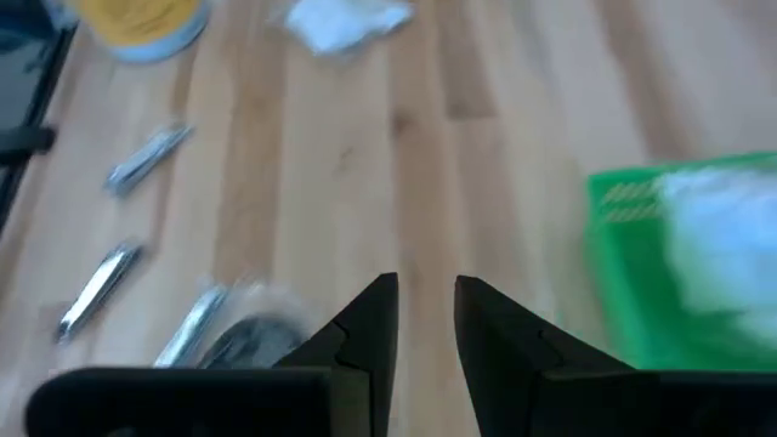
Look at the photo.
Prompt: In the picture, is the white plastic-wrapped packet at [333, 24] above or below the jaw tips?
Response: Above.

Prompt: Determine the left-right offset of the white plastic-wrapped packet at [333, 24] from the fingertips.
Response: Left by 59 mm.

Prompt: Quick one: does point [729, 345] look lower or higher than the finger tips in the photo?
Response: Lower.

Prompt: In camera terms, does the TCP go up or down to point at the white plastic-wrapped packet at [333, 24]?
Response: Up.

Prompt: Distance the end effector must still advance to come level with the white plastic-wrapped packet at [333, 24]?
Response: Roughly 278 mm.

